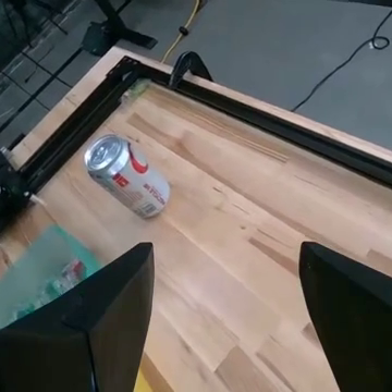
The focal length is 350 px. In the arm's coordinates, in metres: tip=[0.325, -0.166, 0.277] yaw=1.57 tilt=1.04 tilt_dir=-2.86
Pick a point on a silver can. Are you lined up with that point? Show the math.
Silver can: at (125, 173)
Spot straight below the gripper: (344, 380)
Error right in the image ≈ -0.192 m
Error up in the image ≈ 0.226 m
Image right, in the arm's axes = (cos(yaw), sin(yaw)) = (cos(1.57), sin(1.57)) = (0.001, 1.000)
Image up, in the arm's axes = (-sin(yaw), cos(yaw)) = (-1.000, 0.001)
Move = error right × image right + error up × image up = -0.192 × (0.001, 1.000) + 0.226 × (-1.000, 0.001) = (-0.226, -0.192) m
New position = tip + move = (0.325, -0.166) + (-0.226, -0.192) = (0.099, -0.358) m
Length of the move = √((-0.226)² + (-0.192)²) = 0.297 m
Lined up (within 0.02 m)? 0.297 ≥ 0.02, so no
